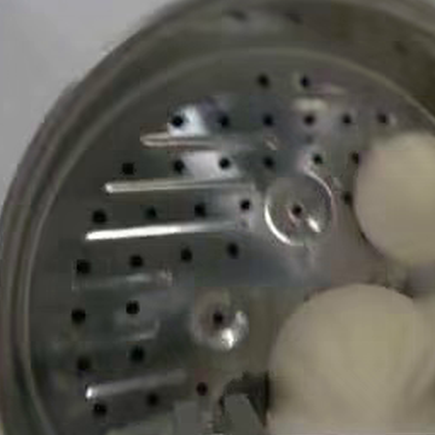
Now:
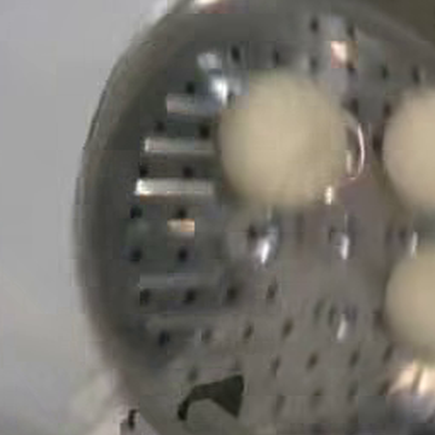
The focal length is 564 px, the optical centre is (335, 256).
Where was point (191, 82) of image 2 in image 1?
[129, 162]
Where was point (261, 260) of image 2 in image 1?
[231, 345]
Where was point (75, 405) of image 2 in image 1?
out of view
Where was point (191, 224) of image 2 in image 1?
[145, 317]
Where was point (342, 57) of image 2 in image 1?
[298, 110]
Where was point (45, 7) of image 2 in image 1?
out of view
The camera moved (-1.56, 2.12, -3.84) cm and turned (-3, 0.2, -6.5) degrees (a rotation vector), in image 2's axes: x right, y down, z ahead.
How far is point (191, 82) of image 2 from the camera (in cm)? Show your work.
In image 1: (129, 162)
Lens distortion: small
Corrected for the turn = (129, 162) rotated by (3, -0.2, 6.5) degrees = (138, 108)
Shift in x = 138 - 191 = -53 px
Pixels from centre = 138 - 335 = -197 px
Depth = (focal length · move right - pixels from centre · move ahead) / shift = (564 · (-1.56) - (-197) · (-3.84)) / (-53) = (-879.84 - 756.48) / (-53) = -1636.32 / (-53) = 30.9 cm
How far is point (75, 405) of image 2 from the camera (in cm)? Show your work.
In image 1: out of view, so can't triangulate
Depth ≈ 43.1 cm
